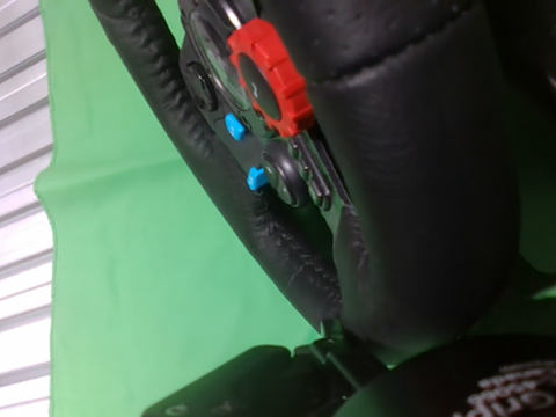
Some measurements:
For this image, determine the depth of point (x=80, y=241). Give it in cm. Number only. 43.4
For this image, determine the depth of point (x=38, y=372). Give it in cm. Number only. 44.2
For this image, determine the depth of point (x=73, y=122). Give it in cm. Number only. 45.3
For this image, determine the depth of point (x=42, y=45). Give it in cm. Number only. 48.4
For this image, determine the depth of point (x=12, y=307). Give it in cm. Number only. 46.4
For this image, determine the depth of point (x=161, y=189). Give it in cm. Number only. 40.2
